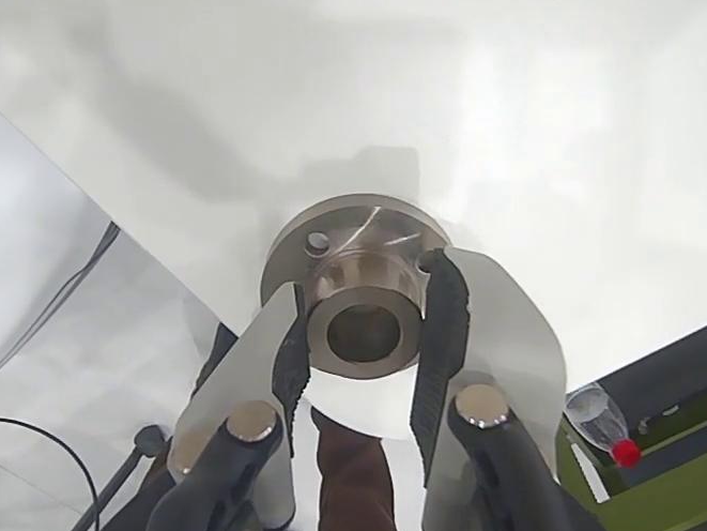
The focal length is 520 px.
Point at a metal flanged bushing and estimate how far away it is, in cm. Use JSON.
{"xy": [354, 249], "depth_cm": 12.6}
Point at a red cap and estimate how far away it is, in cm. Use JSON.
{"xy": [626, 450], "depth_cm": 64.6}
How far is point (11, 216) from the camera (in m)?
0.440
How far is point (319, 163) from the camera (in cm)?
12.6
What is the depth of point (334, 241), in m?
0.127
